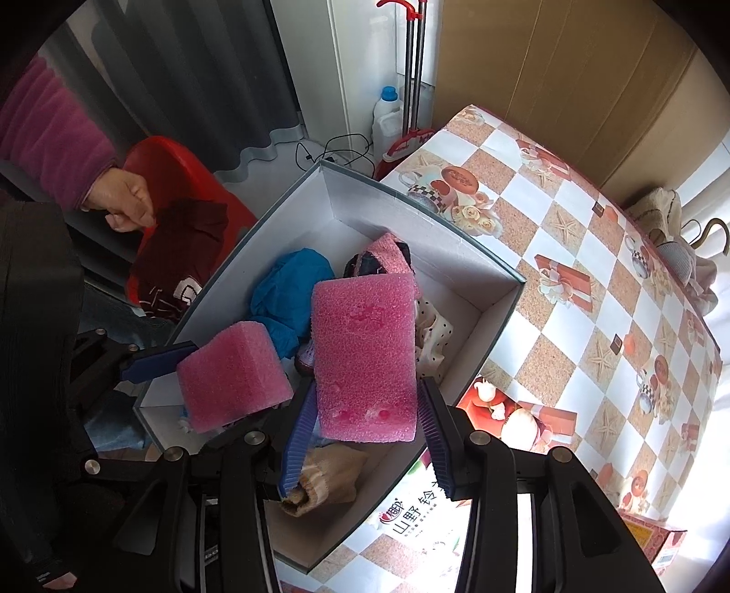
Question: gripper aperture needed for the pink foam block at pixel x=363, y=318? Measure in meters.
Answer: About 0.041m

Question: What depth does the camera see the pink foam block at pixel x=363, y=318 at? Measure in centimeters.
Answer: About 11.3cm

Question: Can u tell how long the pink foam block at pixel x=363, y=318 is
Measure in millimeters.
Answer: About 69mm

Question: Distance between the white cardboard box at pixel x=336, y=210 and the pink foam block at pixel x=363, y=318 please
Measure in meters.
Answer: About 0.220m

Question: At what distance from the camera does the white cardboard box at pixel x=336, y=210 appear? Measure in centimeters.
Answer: About 29.7cm

